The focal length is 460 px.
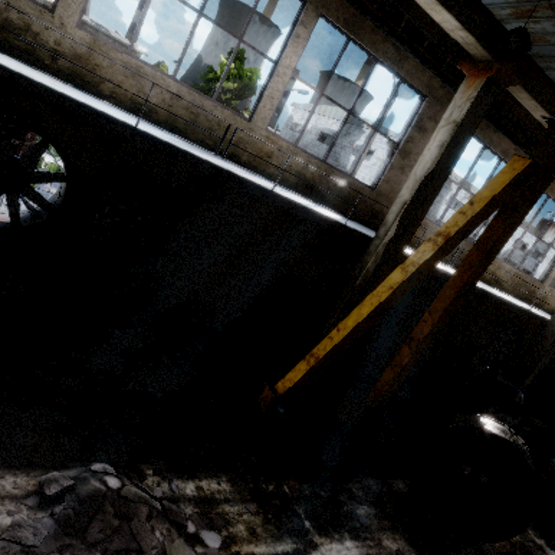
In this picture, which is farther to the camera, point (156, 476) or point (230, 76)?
point (230, 76)

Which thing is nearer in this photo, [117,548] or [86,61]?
[117,548]

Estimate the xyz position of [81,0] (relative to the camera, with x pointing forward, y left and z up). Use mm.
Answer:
(7636, 3332, 4678)

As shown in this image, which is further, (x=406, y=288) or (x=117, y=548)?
(x=406, y=288)

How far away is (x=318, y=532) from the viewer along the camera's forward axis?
22.9 feet

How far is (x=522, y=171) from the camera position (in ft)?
24.3

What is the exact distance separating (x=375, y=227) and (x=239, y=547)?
9033mm

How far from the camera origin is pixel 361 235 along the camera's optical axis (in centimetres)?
940

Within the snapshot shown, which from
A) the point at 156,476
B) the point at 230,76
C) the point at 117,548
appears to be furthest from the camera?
the point at 230,76

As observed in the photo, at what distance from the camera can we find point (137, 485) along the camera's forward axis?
5.78 m

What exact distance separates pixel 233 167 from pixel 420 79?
5819 millimetres

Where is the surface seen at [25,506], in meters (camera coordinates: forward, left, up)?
(5.03, 2.81, -2.54)

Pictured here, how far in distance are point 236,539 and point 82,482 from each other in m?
2.16

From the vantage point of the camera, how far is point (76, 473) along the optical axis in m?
5.59

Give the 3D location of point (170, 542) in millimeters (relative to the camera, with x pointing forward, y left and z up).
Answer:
(5391, 1272, -3118)

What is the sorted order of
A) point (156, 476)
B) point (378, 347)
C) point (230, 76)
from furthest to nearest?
point (230, 76) > point (378, 347) > point (156, 476)

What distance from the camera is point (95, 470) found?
222 inches

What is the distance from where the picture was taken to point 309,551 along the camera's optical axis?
258 inches

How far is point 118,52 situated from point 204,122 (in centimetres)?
205

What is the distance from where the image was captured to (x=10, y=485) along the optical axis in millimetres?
5170

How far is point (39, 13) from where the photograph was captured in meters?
7.46

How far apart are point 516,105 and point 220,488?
1274 centimetres

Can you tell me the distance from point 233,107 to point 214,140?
1803 cm
